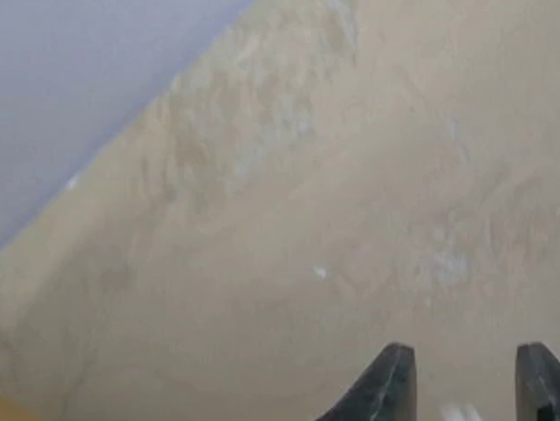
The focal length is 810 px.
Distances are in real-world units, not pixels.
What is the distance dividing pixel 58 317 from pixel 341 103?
21.5 cm

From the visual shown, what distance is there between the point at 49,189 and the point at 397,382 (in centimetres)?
40.8

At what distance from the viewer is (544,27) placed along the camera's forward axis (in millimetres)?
319

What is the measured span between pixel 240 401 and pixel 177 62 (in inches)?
7.11

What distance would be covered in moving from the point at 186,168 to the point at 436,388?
0.602 feet

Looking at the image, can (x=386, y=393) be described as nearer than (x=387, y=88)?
Yes

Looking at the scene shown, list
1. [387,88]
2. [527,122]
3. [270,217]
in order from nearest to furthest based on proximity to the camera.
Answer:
1. [527,122]
2. [387,88]
3. [270,217]

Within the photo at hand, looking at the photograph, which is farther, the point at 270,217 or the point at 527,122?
the point at 270,217

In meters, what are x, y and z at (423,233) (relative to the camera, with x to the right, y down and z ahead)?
(0.061, 0.010, 0.342)

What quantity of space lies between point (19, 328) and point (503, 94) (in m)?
0.323

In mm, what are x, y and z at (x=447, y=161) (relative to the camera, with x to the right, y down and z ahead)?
(71, -21, 340)

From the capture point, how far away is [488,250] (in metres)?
0.321

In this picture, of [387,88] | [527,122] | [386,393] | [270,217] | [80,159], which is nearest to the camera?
[386,393]

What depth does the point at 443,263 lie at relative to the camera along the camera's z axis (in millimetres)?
334

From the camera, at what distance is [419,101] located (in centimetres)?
35.3

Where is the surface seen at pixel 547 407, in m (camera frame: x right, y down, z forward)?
(0.036, 0.027, 0.105)

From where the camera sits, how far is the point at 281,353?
38.4cm

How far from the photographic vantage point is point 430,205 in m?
0.342

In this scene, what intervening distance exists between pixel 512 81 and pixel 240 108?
14.9cm

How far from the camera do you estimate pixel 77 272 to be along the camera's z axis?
48.5cm

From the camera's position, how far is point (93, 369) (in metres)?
0.465

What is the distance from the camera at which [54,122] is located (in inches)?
18.24
